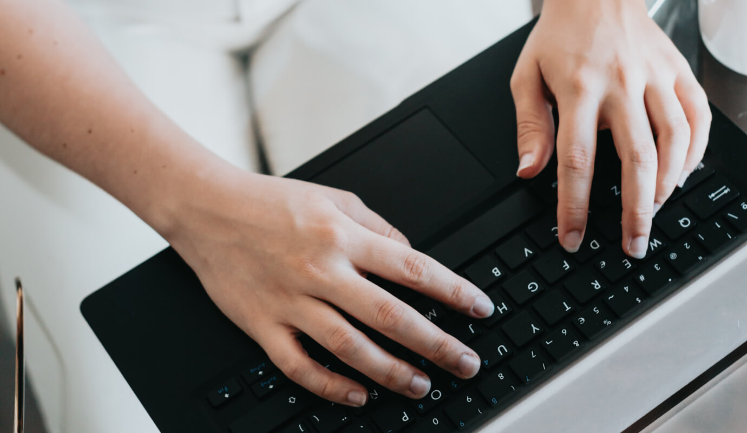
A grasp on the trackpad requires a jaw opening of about 9.0 centimeters.
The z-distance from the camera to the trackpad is 38.9 centimeters.
